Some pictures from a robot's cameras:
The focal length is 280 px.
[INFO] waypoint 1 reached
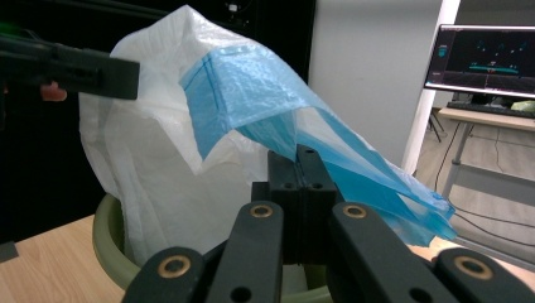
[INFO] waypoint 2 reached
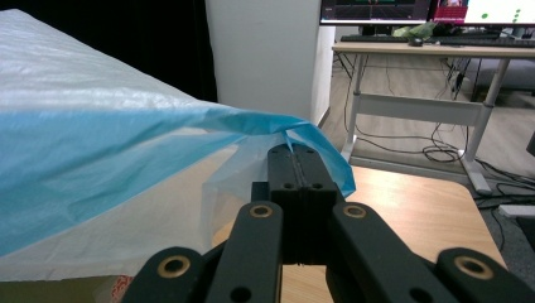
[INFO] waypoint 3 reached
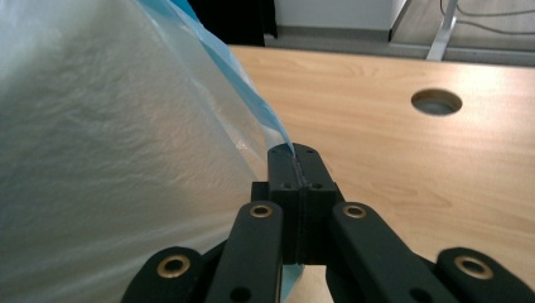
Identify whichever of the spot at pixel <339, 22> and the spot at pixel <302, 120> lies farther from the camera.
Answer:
The spot at pixel <339, 22>.
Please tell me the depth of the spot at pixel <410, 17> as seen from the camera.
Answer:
171.6 cm.
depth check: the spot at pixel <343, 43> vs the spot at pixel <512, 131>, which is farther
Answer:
The spot at pixel <343, 43>.
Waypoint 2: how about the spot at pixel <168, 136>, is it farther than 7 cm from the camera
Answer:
Yep.
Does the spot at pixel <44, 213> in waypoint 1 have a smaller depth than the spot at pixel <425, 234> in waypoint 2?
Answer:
Nope.
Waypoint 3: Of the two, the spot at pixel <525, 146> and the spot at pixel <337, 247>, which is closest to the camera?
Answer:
The spot at pixel <337, 247>.
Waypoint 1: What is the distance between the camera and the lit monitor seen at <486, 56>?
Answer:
145.1 cm.
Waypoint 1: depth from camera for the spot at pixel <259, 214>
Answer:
7.0 cm.
